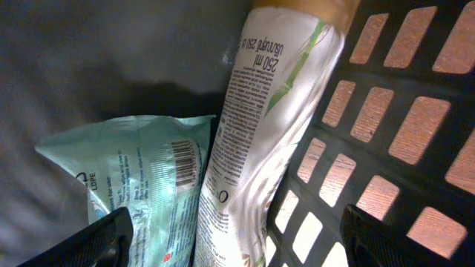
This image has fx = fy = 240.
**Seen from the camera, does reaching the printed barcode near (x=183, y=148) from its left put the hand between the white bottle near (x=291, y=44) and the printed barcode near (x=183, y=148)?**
no

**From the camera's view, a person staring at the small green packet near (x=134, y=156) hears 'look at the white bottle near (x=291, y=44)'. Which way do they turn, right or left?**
right

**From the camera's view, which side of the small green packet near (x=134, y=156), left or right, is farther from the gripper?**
left

